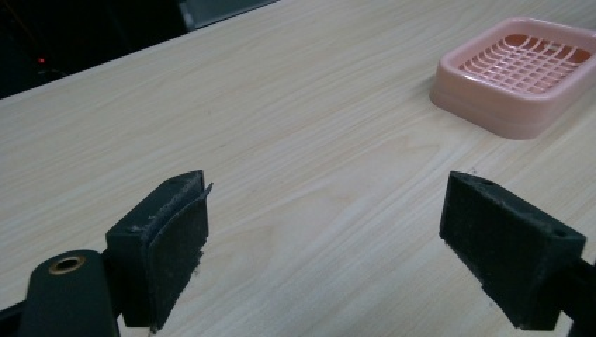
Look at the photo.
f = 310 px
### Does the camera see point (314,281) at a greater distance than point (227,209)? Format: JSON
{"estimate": false}

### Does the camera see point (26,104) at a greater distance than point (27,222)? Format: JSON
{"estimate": true}

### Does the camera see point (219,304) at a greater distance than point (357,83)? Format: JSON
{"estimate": false}

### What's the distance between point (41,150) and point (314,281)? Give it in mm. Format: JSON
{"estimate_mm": 277}

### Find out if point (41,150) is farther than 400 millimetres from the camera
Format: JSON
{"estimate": false}

